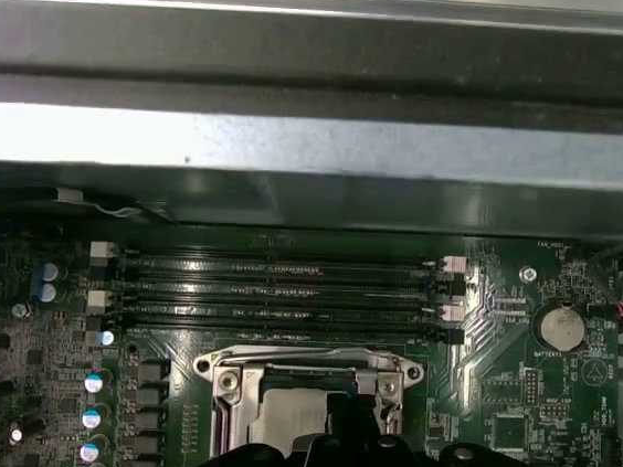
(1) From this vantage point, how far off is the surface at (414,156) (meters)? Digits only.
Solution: 0.051
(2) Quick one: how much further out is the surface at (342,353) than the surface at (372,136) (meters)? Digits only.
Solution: 0.141
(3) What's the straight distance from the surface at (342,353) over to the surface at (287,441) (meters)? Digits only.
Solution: 0.044
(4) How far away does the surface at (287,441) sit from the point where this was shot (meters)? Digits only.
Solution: 0.184
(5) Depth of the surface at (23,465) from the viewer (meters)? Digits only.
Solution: 0.189
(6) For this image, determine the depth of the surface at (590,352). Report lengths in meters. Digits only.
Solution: 0.196
